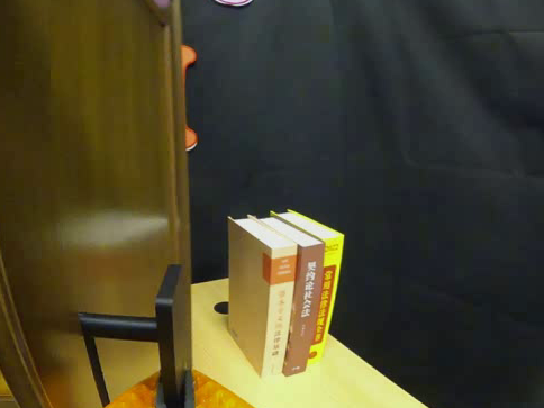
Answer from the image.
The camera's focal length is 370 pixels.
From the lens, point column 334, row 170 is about 1.183m away.
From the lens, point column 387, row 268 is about 1.117m away.
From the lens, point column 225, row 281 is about 1.001m away.
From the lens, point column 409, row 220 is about 1.052m away.
